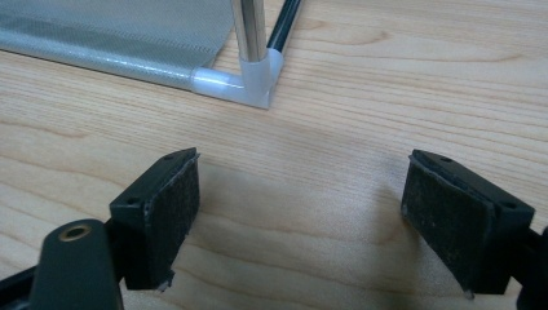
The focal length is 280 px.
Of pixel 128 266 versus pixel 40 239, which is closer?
pixel 128 266

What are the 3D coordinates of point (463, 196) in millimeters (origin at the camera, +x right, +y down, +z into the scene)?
(44, 10, 65)

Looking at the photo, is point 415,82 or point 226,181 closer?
point 226,181

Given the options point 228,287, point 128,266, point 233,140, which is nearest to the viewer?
point 128,266

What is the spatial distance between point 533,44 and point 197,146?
0.564 ft

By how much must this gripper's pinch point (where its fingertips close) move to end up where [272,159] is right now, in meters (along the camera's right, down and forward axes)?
(-0.009, -0.005, -0.001)

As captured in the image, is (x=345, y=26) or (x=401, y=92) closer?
(x=401, y=92)

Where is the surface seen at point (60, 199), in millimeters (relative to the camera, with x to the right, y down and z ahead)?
(-79, 17, 104)

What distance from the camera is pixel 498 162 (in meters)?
0.11

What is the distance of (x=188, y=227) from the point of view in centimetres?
8.3

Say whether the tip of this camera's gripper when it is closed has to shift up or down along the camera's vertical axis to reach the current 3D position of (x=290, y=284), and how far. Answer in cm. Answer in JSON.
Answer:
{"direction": "down", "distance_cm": 3.5}

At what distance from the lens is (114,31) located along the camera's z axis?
144 mm

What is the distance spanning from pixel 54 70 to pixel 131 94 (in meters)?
0.04

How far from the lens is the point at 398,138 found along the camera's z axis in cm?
11.5

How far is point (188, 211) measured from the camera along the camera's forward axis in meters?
0.08

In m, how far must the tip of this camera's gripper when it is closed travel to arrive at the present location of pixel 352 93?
0.04

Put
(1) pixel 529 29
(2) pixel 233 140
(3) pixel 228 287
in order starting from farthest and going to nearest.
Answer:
(1) pixel 529 29
(2) pixel 233 140
(3) pixel 228 287

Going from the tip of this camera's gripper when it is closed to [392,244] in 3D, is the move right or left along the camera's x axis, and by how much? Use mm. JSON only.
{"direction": "right", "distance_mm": 32}

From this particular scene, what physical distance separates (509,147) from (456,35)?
6.7 centimetres

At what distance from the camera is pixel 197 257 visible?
94 mm

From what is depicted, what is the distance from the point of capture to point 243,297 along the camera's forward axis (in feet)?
0.29

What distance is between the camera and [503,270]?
6.1 cm

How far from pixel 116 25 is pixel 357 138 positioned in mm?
135

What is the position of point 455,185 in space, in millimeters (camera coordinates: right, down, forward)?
(44, 7, 68)

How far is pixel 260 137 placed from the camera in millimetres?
116

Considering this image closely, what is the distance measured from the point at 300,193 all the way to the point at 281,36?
76 mm

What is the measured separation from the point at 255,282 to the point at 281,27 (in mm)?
112
